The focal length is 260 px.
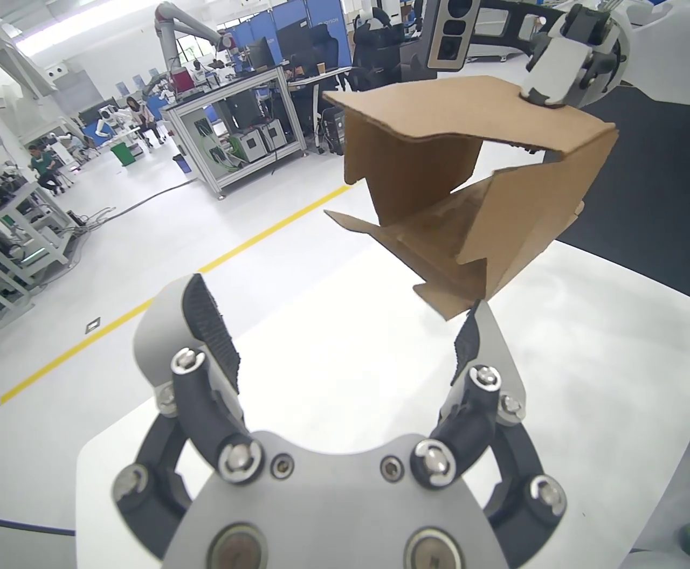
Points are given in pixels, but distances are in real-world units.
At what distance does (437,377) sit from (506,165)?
7.665 ft

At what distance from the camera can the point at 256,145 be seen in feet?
9.180

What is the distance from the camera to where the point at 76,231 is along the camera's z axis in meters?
3.361

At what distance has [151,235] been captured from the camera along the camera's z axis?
9.007 ft

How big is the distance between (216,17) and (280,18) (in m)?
1.472

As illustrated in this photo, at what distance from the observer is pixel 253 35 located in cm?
559.0

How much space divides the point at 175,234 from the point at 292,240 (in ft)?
4.779

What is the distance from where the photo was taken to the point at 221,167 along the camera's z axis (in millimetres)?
2777

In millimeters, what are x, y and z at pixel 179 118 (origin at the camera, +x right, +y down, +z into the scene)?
(-1496, -1609, 2340)

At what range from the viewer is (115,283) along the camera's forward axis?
2273 mm

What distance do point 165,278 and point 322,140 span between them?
7.630ft

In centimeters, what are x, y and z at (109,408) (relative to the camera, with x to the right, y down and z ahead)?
(-129.3, 68.3, 138.2)

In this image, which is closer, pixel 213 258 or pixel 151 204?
pixel 213 258

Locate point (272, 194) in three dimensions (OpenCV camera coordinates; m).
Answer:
(-0.653, -0.952, 2.607)

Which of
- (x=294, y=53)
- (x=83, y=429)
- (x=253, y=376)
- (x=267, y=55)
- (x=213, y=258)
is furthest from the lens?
(x=267, y=55)

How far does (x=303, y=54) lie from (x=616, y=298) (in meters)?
3.302

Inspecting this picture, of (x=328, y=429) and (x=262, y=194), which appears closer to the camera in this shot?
(x=328, y=429)

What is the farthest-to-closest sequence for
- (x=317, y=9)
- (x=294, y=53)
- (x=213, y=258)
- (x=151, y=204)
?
1. (x=317, y=9)
2. (x=151, y=204)
3. (x=294, y=53)
4. (x=213, y=258)

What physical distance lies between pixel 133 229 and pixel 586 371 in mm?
3972

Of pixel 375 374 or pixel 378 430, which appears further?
pixel 375 374

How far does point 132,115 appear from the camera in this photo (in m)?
5.625

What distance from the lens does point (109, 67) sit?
4.877 m

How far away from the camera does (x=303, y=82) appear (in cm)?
252.0
